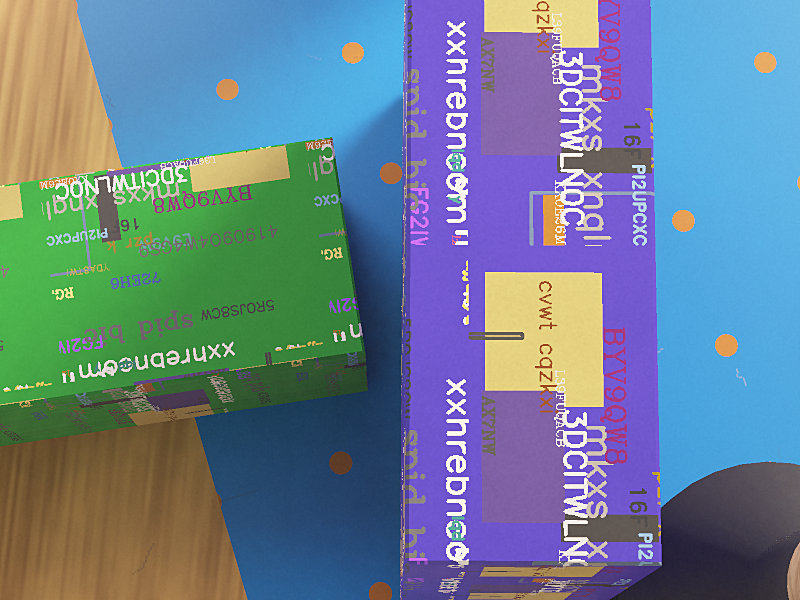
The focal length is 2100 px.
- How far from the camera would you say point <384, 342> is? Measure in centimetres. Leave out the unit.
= 72.4
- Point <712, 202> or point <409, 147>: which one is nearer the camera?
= point <409, 147>
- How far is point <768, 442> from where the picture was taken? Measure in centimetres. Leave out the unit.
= 71.8
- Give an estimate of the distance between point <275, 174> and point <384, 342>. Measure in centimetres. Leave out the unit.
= 9.0
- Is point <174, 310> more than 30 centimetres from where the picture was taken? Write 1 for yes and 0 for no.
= 1
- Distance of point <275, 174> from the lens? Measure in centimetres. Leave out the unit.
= 66.1
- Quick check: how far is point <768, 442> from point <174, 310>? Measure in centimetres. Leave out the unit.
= 21.1
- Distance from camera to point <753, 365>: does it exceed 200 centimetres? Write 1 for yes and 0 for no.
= 0
